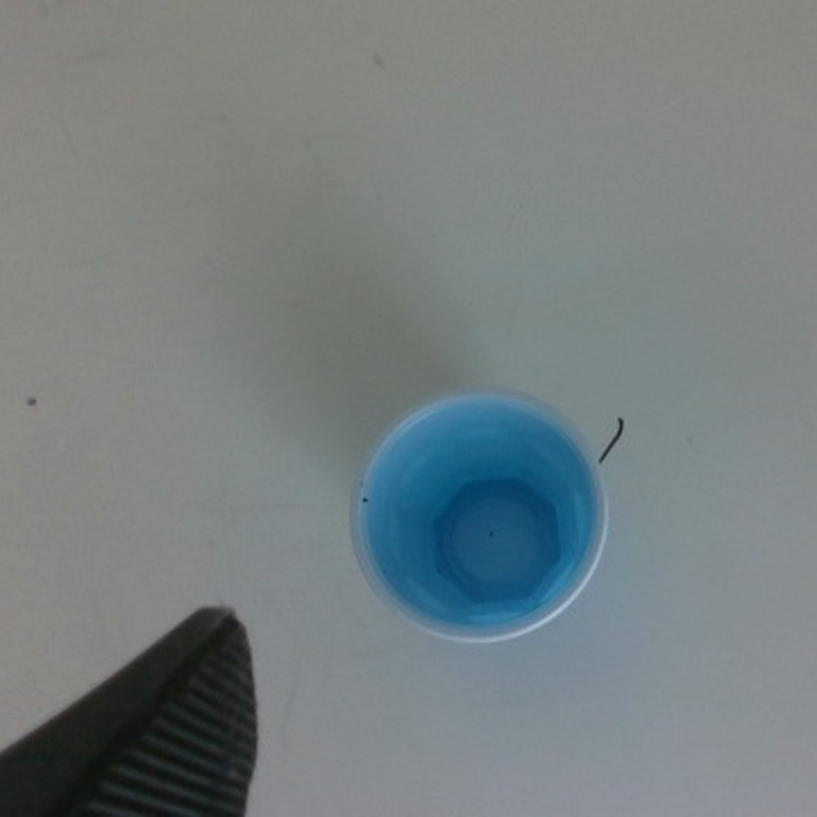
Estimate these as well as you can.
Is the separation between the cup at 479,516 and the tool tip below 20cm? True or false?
False

